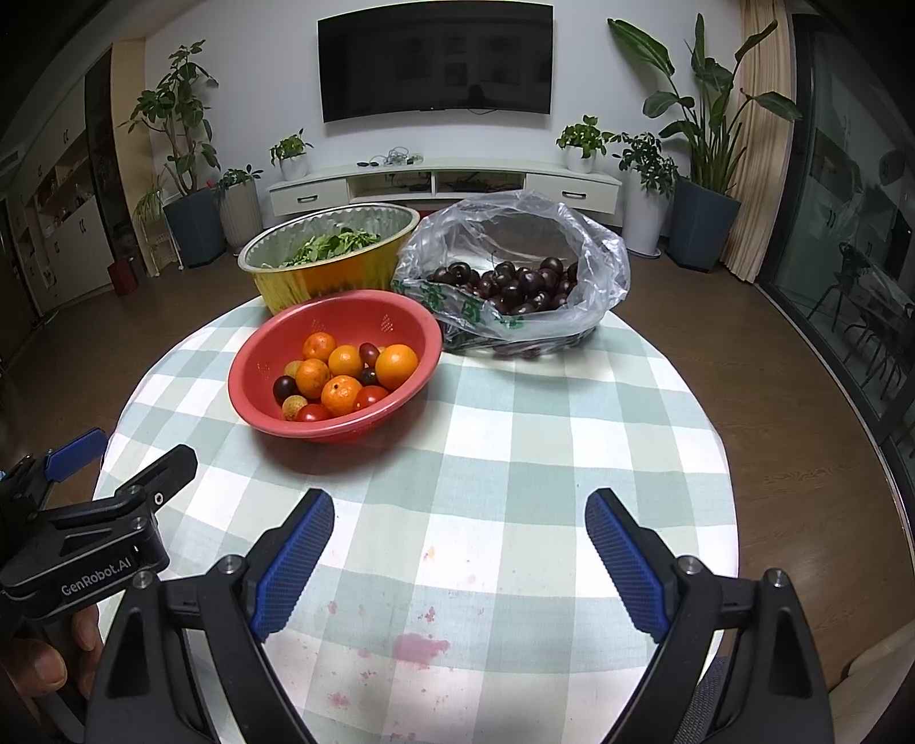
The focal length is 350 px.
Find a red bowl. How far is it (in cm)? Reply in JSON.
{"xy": [382, 319], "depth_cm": 35.5}
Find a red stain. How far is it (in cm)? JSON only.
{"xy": [414, 649], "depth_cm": 17.4}
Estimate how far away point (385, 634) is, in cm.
18.0
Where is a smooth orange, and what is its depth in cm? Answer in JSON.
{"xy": [398, 360], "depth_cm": 29.3}
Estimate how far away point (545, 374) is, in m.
0.35
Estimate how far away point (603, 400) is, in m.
0.32
